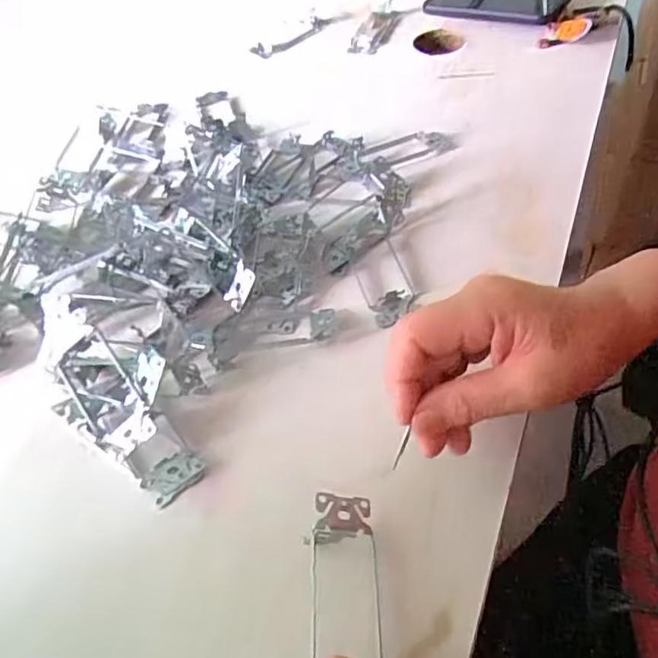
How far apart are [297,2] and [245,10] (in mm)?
106

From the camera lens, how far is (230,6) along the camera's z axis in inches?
36.06

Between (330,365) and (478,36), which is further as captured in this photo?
(478,36)

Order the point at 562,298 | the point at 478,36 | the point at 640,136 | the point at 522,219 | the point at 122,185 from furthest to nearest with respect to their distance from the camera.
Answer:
the point at 640,136 → the point at 478,36 → the point at 122,185 → the point at 522,219 → the point at 562,298

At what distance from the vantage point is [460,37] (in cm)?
63.0

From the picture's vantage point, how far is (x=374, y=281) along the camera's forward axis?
1.406 feet

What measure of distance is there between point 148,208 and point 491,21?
435 millimetres

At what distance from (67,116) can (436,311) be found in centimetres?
95.9

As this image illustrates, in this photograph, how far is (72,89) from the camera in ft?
3.242

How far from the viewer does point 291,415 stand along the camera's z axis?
39.0 centimetres

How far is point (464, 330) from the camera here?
276mm

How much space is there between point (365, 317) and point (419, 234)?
3.55 inches

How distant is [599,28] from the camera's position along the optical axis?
22.65 inches

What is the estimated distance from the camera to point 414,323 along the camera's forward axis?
0.902 ft

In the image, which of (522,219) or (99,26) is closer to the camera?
(522,219)

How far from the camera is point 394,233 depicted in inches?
18.04

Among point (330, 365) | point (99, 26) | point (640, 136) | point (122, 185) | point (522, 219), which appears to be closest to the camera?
point (330, 365)

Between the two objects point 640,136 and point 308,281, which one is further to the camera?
point 640,136

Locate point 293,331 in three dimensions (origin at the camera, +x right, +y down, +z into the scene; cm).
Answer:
(-2.5, 0.2, 41.5)

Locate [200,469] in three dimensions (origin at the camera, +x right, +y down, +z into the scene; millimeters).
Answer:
(-78, 86, 354)

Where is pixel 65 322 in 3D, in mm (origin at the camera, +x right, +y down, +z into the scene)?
(-189, -5, 423)

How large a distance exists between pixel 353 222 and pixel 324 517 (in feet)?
0.793

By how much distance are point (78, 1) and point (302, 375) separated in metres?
0.886
